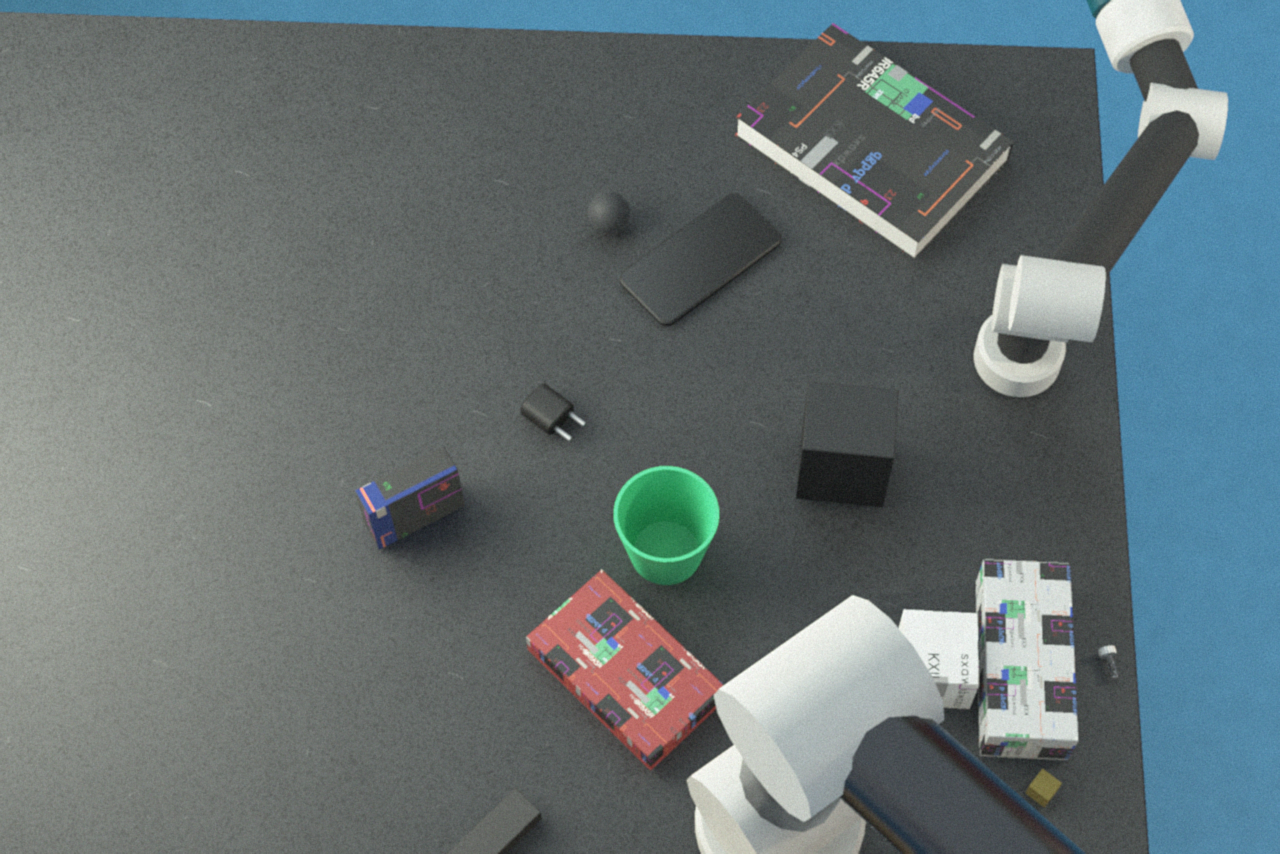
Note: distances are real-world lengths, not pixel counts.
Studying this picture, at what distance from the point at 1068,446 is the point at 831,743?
60.9 centimetres

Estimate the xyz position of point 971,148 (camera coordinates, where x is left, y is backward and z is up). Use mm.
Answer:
(-312, -1930, 262)

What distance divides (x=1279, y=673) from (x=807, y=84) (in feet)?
3.220

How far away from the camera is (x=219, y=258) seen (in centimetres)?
191.5

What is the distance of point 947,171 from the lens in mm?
1918

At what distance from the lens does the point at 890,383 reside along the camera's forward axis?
1849 mm

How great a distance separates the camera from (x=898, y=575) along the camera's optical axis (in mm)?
1762

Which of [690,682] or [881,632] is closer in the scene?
[881,632]

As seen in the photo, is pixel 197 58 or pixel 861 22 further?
pixel 861 22

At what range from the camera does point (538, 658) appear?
1.724 m

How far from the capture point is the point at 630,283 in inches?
74.40

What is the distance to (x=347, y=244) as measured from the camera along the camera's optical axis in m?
1.921

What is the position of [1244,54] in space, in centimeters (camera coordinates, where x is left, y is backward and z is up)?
(-84.1, -285.6, 51.8)

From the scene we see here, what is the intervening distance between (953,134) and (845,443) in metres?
0.388

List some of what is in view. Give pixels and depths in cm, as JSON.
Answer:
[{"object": "phone", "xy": [700, 259], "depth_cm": 190.1}]

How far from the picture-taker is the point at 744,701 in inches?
51.54

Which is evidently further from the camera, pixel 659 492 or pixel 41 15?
pixel 41 15

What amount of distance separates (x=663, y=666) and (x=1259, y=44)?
5.309ft
